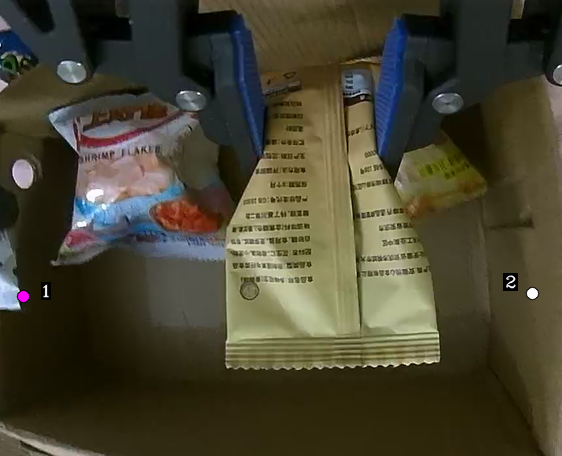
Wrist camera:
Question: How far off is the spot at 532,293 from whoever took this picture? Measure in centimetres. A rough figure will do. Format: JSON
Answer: {"value_cm": 12}

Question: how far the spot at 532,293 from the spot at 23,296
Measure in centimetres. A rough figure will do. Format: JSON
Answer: {"value_cm": 27}

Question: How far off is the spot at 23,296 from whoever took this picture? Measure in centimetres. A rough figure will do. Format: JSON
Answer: {"value_cm": 22}

